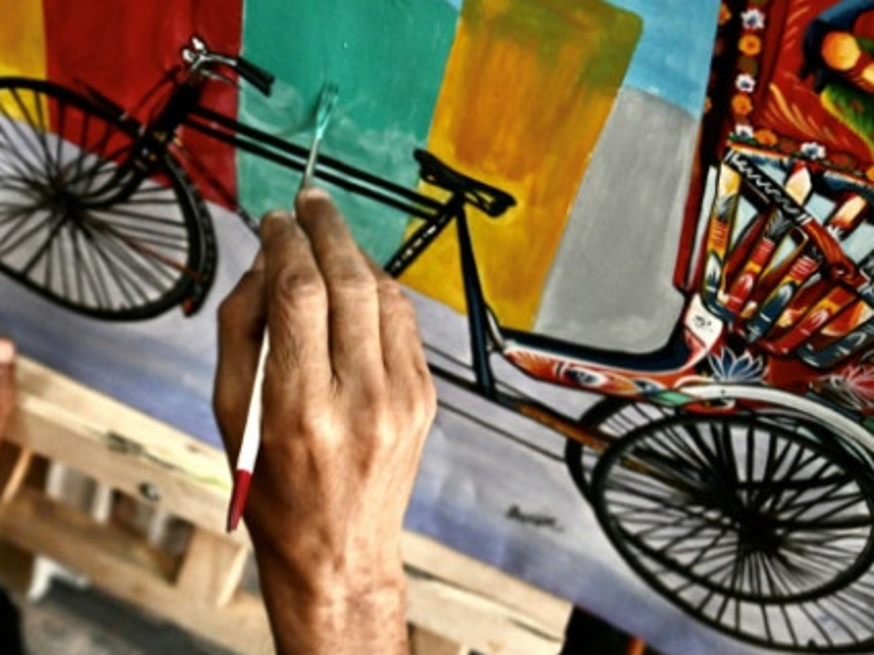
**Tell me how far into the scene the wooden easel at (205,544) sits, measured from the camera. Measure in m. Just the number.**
1.057

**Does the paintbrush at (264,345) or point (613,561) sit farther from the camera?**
point (613,561)

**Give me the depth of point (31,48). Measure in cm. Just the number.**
87.3

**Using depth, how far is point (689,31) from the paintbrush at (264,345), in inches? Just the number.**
7.8

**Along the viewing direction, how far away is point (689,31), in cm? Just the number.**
75.3

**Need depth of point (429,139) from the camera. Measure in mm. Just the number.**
820

